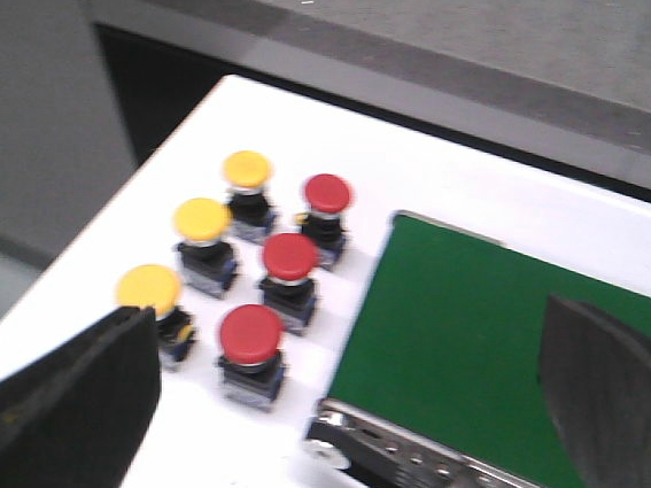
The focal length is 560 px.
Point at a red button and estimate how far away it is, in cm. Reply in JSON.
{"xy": [250, 332], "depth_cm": 33.0}
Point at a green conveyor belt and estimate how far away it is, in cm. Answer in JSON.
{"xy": [439, 361], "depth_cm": 33.7}
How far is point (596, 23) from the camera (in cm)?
58.0
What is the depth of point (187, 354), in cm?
39.3
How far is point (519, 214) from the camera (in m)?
0.517
